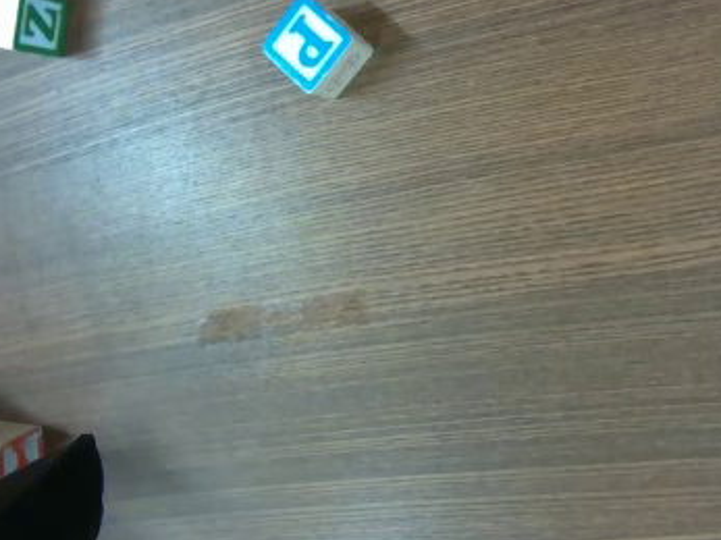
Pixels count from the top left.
Of the surface at (439,138) and the surface at (206,241), nearest the camera position is the surface at (439,138).
The image puts the surface at (312,163) at a depth of 12.3 inches.
Looking through the camera, the surface at (142,410) is about 14.4 inches away.
The image puts the surface at (383,401) at a depth of 12.6 inches.
The estimated depth of the surface at (260,175) from the camera is 12.7 inches.
Relative to the camera, the surface at (397,514) sits at a depth of 12.9 inches.
